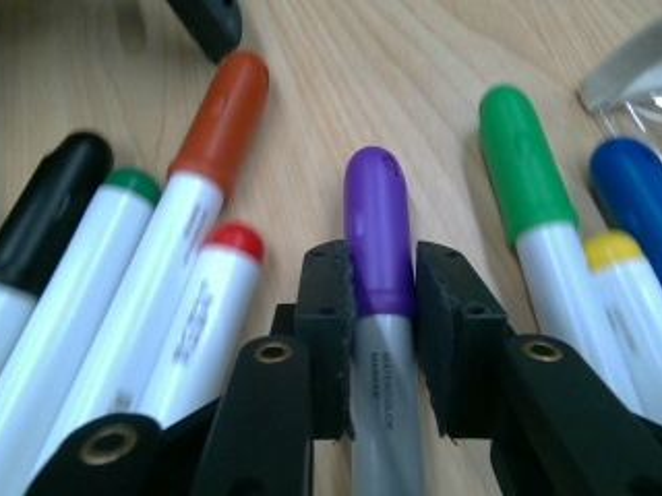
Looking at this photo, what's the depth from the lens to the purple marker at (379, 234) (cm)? The camera is 9.5 cm from the purple marker at (379, 234).
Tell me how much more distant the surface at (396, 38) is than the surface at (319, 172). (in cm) Around 2.4 cm, I think.
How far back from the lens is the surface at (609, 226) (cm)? Roughly 12.1 cm from the viewpoint.
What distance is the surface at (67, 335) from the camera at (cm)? Looks like 9.7 cm.
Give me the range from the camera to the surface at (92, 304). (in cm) That's 10.1 cm.
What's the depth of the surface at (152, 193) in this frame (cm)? 11.5 cm, roughly.
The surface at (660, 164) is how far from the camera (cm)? 11.3 cm from the camera.
